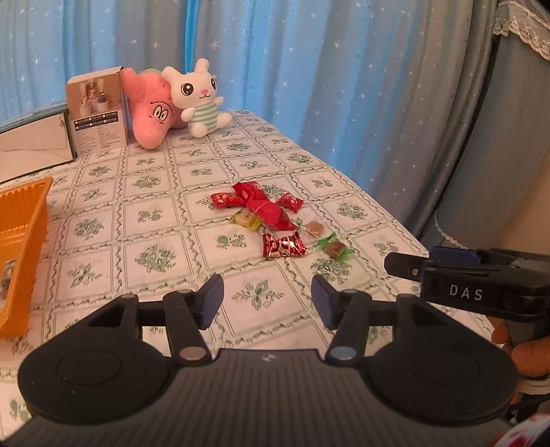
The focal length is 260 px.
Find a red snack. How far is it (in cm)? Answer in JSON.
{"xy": [291, 204], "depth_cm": 38.4}
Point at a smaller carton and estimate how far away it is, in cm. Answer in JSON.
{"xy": [94, 95], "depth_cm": 41.6}
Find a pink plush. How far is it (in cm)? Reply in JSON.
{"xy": [153, 112], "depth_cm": 51.0}
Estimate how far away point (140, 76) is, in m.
0.475
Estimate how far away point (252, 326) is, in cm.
24.1
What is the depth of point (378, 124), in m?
0.974
